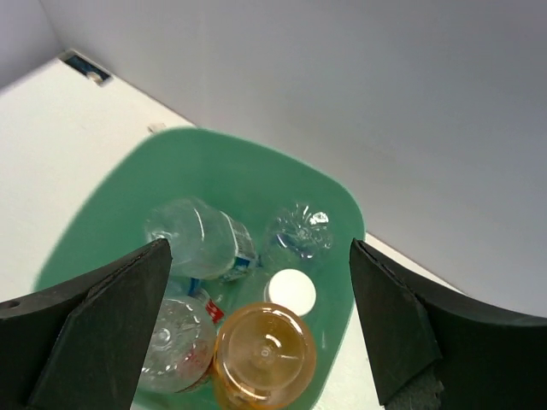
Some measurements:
How far off is the bottle @ x=265, y=358 from the hand's fingertips? Answer: 10.3 cm.
How far off is the bin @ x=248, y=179 from the hand's fingertips? Answer: 18.8 cm.
How far off is the white cap from the hand's fingertips? Answer: 13.3 cm.
